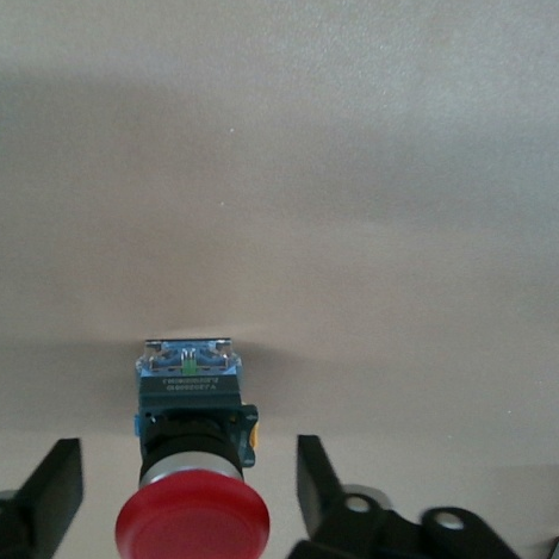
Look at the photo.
I need the distance between the fingertips and the red button. Answer in inches.

Approximately 2.3 inches

